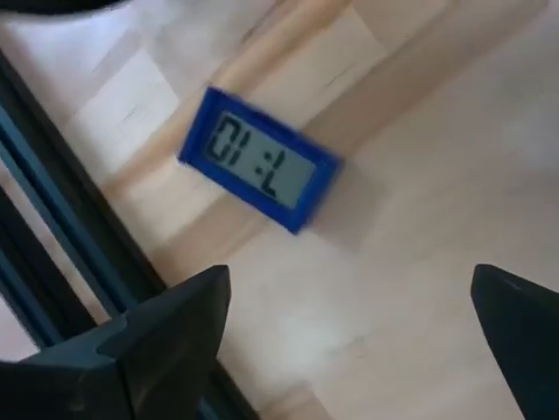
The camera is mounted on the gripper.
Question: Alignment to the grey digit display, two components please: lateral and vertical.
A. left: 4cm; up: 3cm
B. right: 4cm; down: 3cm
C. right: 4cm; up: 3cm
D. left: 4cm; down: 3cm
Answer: A

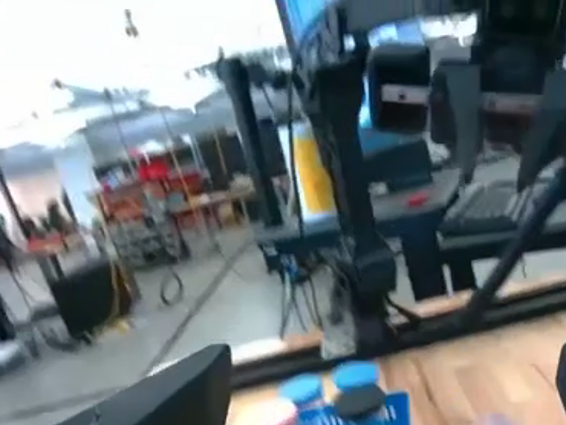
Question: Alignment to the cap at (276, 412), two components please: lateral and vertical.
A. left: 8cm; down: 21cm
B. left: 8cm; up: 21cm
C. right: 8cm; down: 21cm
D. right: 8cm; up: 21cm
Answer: A

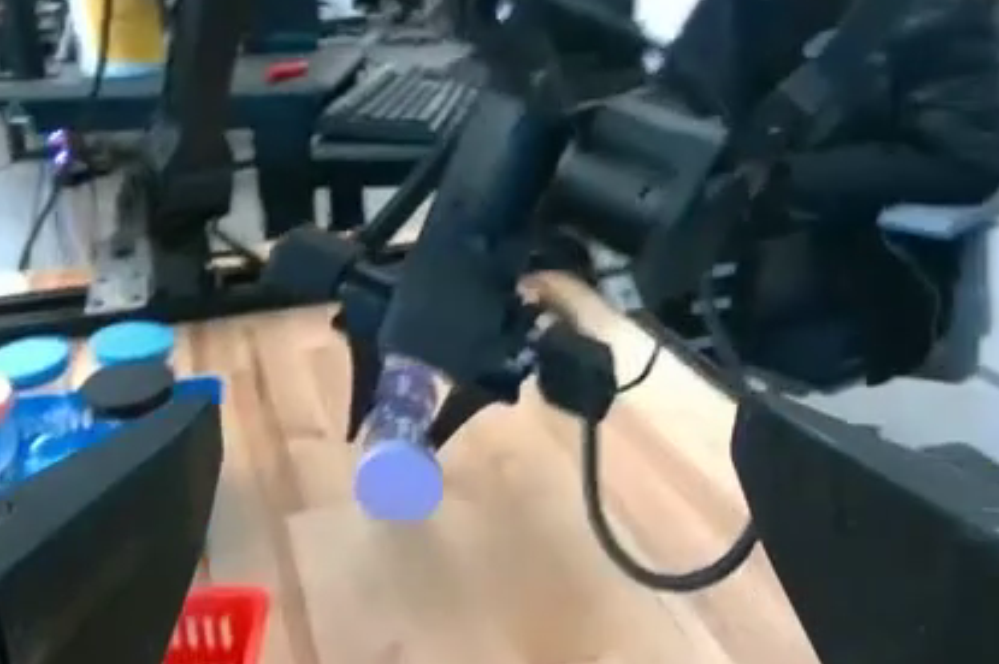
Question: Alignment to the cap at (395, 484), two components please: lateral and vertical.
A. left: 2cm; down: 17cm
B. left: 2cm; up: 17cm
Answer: A

